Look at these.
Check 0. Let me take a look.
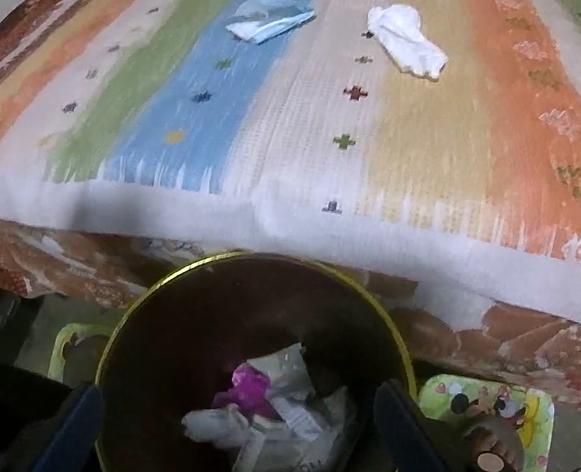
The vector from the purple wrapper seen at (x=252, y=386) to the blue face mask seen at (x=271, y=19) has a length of 430 mm.
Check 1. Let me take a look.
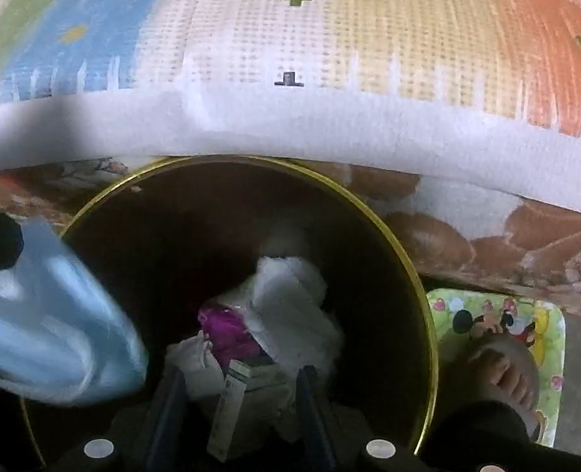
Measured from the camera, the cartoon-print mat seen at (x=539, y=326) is 405 mm away.
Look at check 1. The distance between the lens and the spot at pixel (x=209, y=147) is 207 mm.
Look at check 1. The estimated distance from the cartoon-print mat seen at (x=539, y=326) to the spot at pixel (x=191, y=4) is 487 mm.
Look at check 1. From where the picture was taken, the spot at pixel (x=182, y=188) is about 238 mm away.
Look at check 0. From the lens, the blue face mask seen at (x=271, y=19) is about 402 mm away.
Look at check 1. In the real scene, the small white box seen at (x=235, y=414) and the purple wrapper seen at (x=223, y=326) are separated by 89 mm, point to point.
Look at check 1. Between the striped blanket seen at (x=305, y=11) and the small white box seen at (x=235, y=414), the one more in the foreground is the striped blanket.
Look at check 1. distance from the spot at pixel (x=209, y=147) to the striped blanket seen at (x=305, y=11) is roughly 92 mm
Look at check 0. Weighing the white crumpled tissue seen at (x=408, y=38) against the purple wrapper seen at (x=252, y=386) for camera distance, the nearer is the white crumpled tissue.
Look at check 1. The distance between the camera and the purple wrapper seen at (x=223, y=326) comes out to 367 mm.
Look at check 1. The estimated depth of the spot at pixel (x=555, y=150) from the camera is 164 mm.
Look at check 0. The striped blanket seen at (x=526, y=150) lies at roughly 265 mm from the camera.
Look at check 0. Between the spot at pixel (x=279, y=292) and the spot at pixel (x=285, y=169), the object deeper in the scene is the spot at pixel (x=279, y=292).
